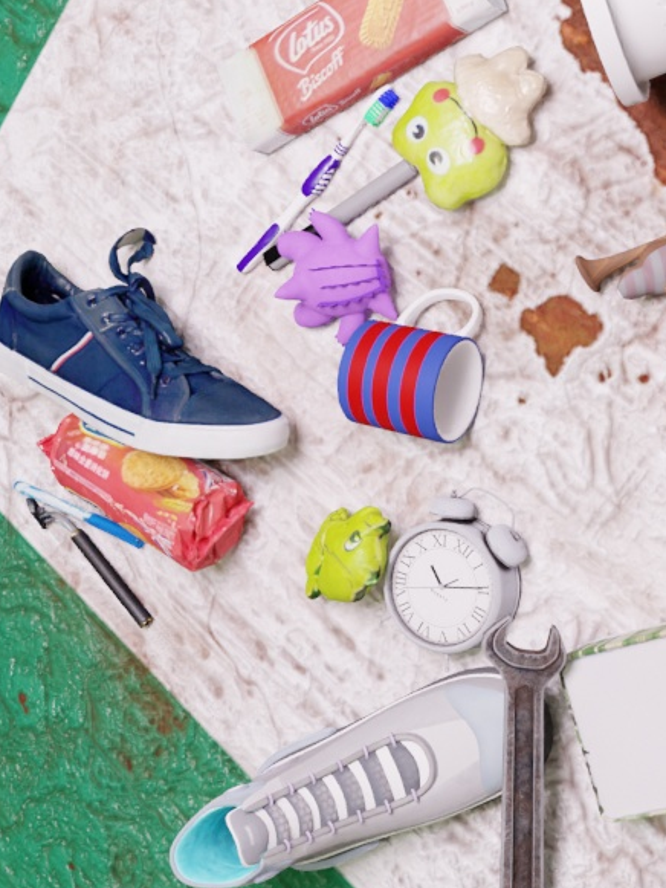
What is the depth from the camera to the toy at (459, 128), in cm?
97.8
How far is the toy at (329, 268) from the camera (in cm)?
101.7
